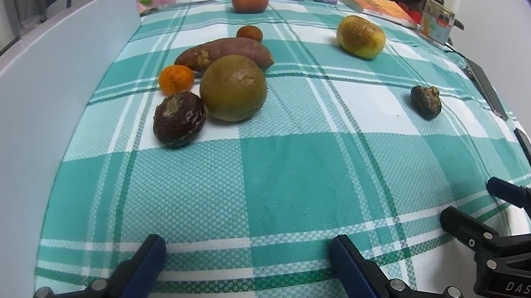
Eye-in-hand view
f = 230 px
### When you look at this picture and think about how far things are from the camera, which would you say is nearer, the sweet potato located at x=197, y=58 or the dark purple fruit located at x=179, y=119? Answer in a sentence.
The nearer one is the dark purple fruit.

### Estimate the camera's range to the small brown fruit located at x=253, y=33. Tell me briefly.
About 8.8 inches from the camera.

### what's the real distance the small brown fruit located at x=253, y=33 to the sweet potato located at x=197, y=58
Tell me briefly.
3.6 inches or so.

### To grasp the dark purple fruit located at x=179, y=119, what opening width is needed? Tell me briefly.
Probably around 1.6 inches.

